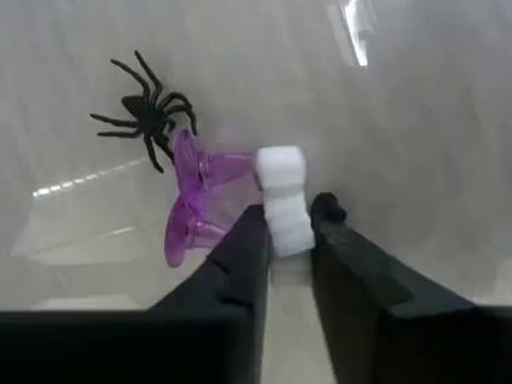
<question>To centre the black spider in a zoomed-in view, which direction should the image itself be dragged, left or right?</question>
<answer>right</answer>
<question>In a top-to-bottom list of what's in the photo, would the white trinket be placed ahead of the black spider?</question>
<answer>no</answer>
<question>Does a push to the left in the image carry the black spider toward or away from the white trinket?</question>
<answer>away from</answer>
